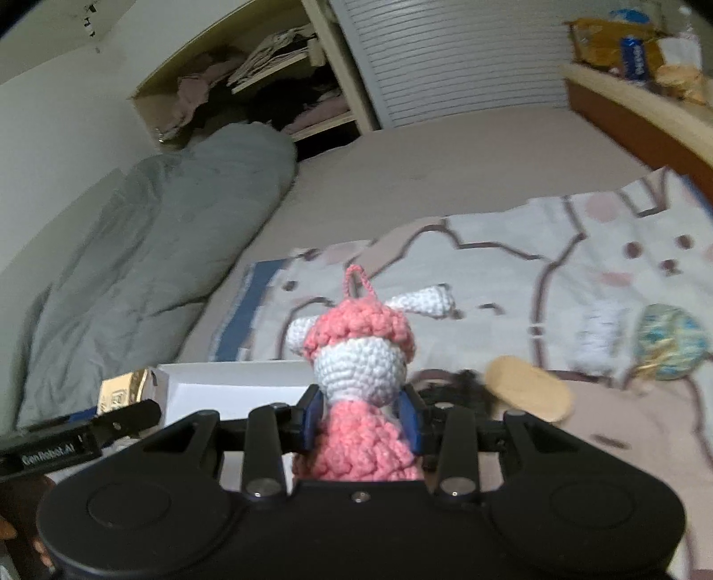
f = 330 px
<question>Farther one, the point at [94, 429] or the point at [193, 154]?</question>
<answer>The point at [193, 154].</answer>
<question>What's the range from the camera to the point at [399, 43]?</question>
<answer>73.6 centimetres.</answer>
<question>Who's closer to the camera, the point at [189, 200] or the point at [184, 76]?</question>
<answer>The point at [189, 200].</answer>
